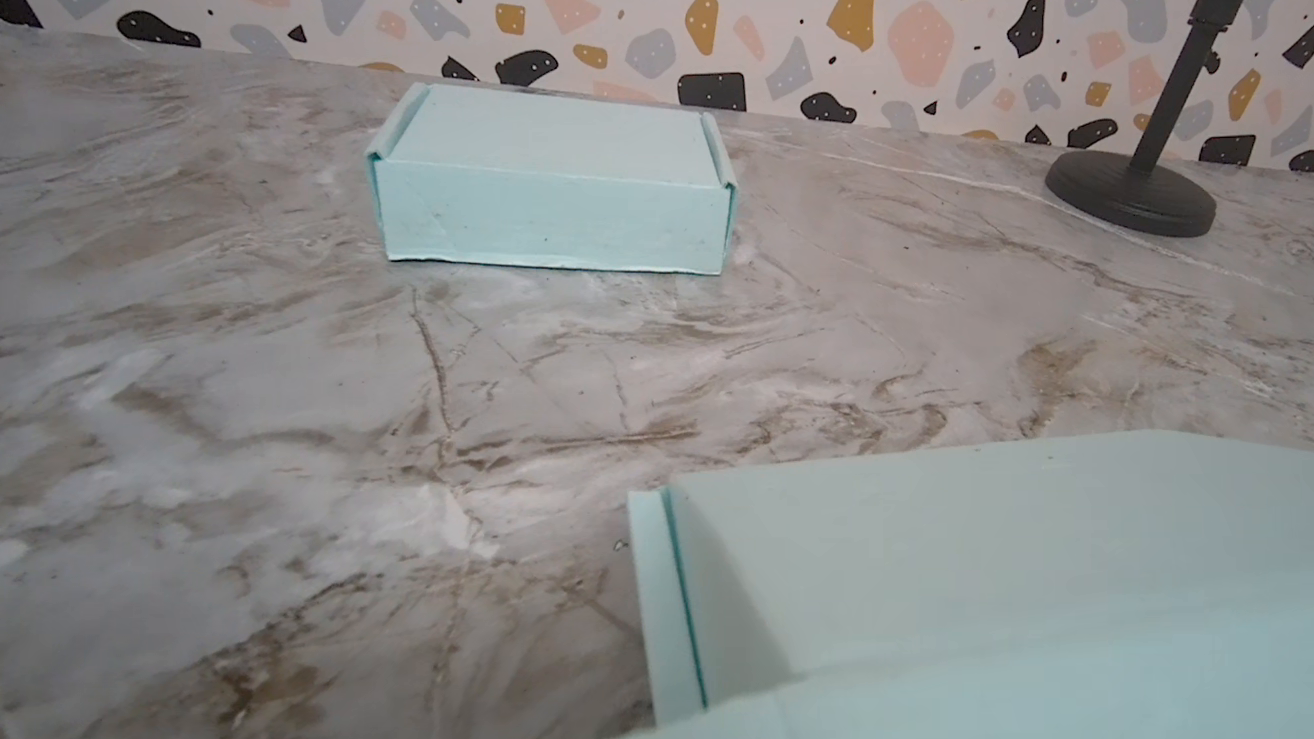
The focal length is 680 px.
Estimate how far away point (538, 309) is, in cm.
28.3
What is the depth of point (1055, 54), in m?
0.582
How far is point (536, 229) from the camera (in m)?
0.298
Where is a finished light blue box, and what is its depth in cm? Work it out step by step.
Location: (506, 176)
Opposite edges: (370, 169), (736, 188)
Apparent span = √((736 - 370)² + (188 - 169)²) = 366 px
True span ≈ 15.2 cm
Depth = focal length × true span / apparent span = 680 × 15.2 / 366 = 28.2 cm
